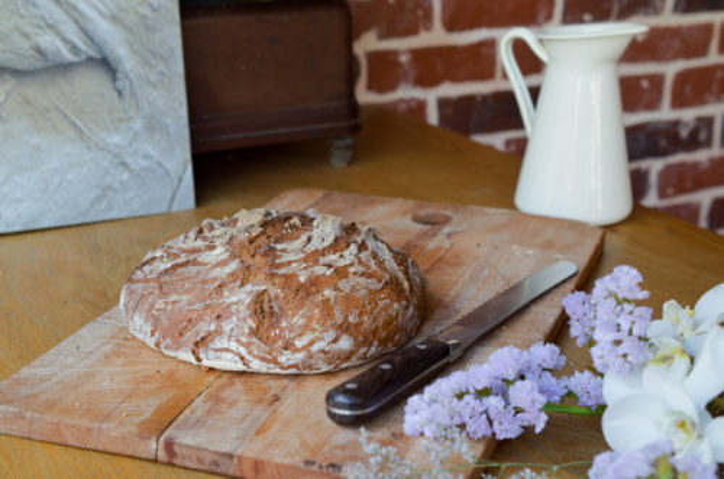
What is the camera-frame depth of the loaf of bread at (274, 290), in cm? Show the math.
Edge pixels: (121, 288), (426, 300)
True size parallel to the image plane ≈ 26.6 cm
Size in the image = √((426 − 121)² + (300 − 288)²) = 305 px
Focal length ≈ 800 px
Depth = focal length × true size ÷ size in the image = 800 × 26.6 ÷ 305 = 69.8 cm
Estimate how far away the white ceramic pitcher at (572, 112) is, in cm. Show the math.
Edge pixels: (581, 23), (581, 222)
True size parallel to the image plane ≈ 24.9 cm
Size in the image = 222 − 23 = 199 px
Depth = focal length × true size ÷ size in the image = 800 × 24.9 ÷ 199 = 100.1 cm
